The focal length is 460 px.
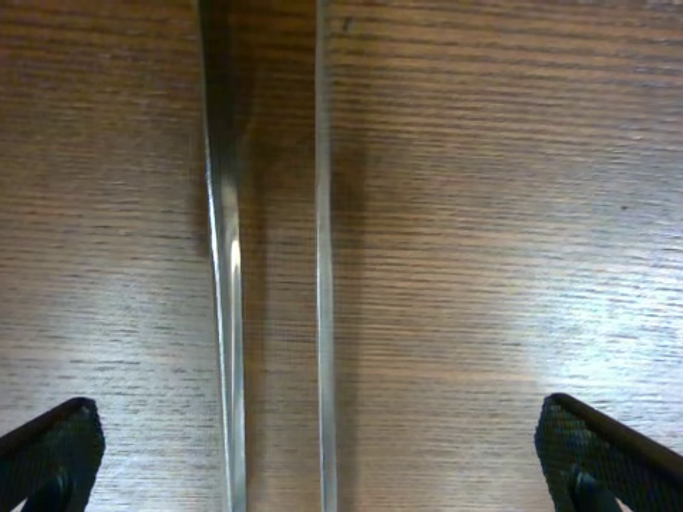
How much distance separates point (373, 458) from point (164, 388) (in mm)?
72

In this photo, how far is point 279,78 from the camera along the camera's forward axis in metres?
0.097

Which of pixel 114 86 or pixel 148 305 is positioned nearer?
pixel 114 86

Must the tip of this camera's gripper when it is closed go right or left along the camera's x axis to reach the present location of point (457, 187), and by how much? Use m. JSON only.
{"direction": "right", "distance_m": 0.032}

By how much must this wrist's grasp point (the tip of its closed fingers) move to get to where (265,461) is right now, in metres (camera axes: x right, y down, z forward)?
(-0.021, 0.035, 0.058)

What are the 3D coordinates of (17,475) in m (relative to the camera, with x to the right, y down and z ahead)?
(-0.050, 0.034, 0.068)

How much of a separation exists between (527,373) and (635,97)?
0.257 feet

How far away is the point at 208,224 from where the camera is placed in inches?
4.41

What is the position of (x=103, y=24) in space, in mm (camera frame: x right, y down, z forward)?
(-48, -47, 91)

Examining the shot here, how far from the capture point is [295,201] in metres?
0.110

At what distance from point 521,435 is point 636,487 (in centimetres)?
8.7

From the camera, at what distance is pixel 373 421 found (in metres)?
0.145

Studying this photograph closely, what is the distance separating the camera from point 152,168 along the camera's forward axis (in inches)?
4.14

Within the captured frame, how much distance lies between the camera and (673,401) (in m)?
0.146

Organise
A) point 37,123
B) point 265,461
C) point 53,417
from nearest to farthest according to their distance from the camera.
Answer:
point 53,417, point 37,123, point 265,461

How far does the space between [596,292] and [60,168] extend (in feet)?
0.454

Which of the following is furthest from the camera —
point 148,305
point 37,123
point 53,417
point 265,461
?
point 265,461

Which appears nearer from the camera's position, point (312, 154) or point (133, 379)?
point (312, 154)

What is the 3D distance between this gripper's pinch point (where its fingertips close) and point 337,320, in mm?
36

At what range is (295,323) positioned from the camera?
0.127 metres

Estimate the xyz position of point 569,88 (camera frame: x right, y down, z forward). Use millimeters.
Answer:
(49, -36, 100)

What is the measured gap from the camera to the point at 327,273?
0.120m

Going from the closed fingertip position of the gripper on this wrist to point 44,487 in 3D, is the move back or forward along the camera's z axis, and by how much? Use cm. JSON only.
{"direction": "back", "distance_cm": 1.9}

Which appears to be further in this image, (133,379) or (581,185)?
(133,379)

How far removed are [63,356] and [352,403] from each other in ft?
0.282

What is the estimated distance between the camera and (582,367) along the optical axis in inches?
5.42

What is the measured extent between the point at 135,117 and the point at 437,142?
6.7 cm
